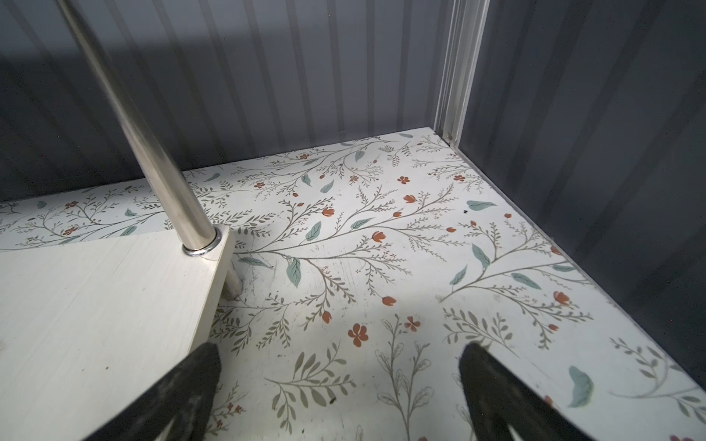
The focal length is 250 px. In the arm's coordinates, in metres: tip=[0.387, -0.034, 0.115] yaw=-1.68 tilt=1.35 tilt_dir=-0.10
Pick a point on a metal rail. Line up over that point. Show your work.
Metal rail: at (185, 212)
Where the gripper would land: (350, 430)
Offset right in the picture ≈ -0.108 m
Offset up in the picture ≈ 0.099 m
Picture right, in the arm's axes = (cos(yaw), sin(yaw)) = (cos(-1.68), sin(-1.68)) = (-0.109, -0.994)
Picture up, in the arm's axes = (-sin(yaw), cos(yaw)) = (0.994, -0.109)
Move = offset right × picture right + offset up × picture up = -0.108 × (-0.109, -0.994) + 0.099 × (0.994, -0.109) = (0.110, 0.097) m
New position = tip + move = (0.387, -0.034) + (0.110, 0.097) = (0.497, 0.063) m
Distance to move = √(0.110² + 0.097²) = 0.147 m
Already lined up (within 0.02 m)? 0.147 ≥ 0.02, so no
